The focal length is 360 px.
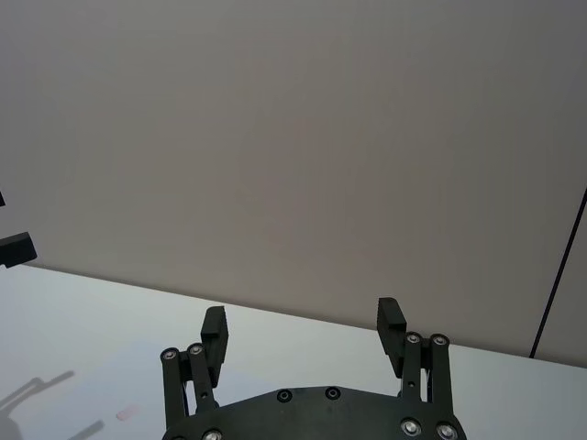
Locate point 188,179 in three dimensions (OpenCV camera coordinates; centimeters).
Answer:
(-14.3, -5.5, 48.4)

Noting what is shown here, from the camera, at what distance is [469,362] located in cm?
42.1

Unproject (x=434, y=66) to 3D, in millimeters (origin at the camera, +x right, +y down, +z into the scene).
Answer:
(136, -151, 351)

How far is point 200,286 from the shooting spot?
0.547 metres

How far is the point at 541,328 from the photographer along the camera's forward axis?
436mm

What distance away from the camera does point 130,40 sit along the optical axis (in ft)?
1.377

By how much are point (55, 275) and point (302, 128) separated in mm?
424

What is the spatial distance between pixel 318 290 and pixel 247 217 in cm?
13.8

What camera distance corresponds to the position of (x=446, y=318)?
0.463m

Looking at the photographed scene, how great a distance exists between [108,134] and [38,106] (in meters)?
0.107

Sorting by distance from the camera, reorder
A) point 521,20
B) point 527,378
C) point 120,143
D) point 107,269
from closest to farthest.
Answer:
point 521,20
point 527,378
point 120,143
point 107,269

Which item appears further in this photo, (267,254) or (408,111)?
(267,254)

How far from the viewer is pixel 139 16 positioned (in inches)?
15.95

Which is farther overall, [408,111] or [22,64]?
[22,64]

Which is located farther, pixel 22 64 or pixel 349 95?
pixel 22 64

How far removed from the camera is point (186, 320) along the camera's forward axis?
0.460 metres

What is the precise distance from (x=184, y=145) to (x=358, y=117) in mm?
224

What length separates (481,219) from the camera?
413mm

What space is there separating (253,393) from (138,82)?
0.386 meters

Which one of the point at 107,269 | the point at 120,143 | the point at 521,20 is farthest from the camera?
the point at 107,269

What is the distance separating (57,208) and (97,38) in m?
0.275

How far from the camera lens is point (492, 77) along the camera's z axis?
343 mm

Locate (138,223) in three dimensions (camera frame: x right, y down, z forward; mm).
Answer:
(-232, 5, 530)
